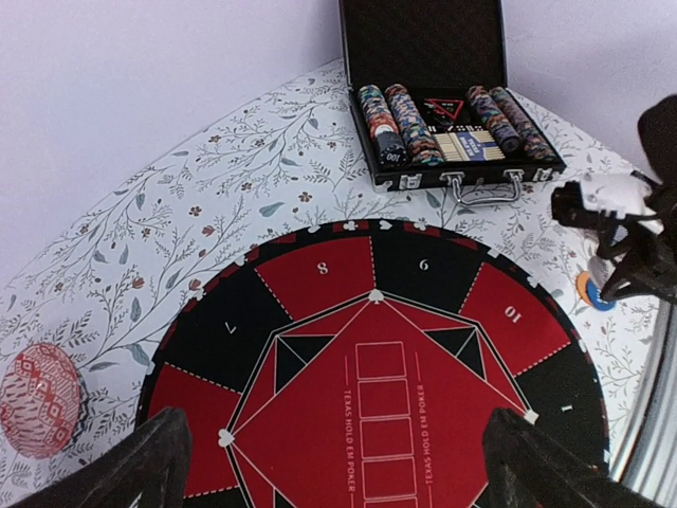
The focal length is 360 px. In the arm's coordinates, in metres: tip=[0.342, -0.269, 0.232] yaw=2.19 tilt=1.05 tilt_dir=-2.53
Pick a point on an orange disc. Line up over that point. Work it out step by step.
Orange disc: pixel (582, 280)
Where the gripper would land: (333, 457)
Offset right in the image ≈ 0.308 m
Offset up in the image ≈ 0.170 m
Image right, in the arm's axes = (cos(yaw), sin(yaw)) = (cos(2.19), sin(2.19)) = (-0.580, 0.814)
Image up, in the arm's axes = (-sin(yaw), cos(yaw)) = (-0.814, -0.580)
Move = offset right × image right + offset up × image up = 0.308 × (-0.580, 0.814) + 0.170 × (-0.814, -0.580) = (-0.317, 0.152) m
Goal = tip + move = (0.342, -0.269) + (-0.317, 0.152) = (0.025, -0.117) m
Length of the move = √((-0.317)² + 0.152²) = 0.352 m
Lined up to begin with (within 0.02 m)? 0.352 ≥ 0.02, so no
